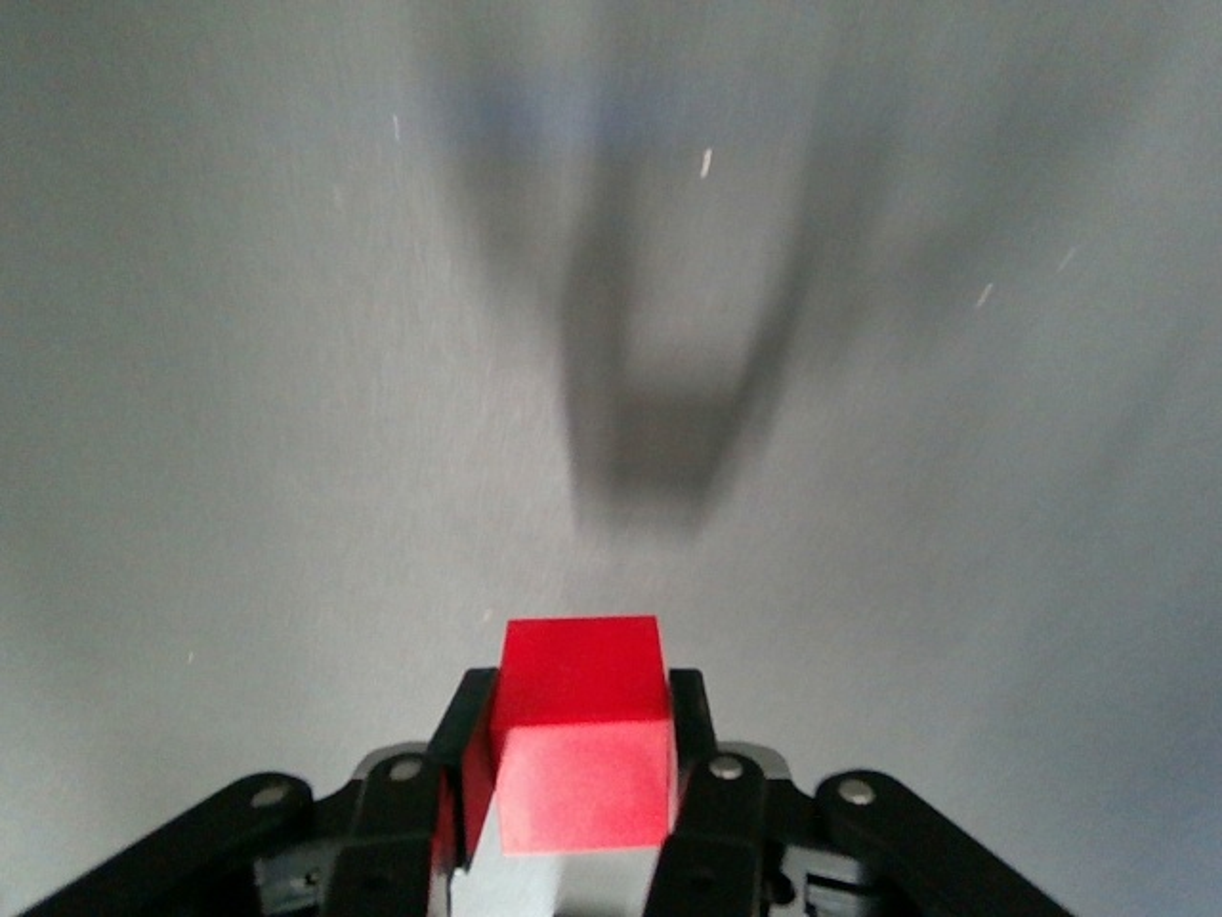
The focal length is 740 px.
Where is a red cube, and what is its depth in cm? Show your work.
Position in the image: (583, 730)
Endpoints: (579, 620), (586, 851)
Apparent size = sqrt((586 - 579)^2 + (851 - 620)^2) = 231 px
True size: about 4.6 cm
Depth = focal length * true size / apparent size = 740 * 4.6 / 231 = 14.7 cm
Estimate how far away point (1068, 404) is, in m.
0.18
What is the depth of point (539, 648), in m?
0.16
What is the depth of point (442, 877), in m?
0.10
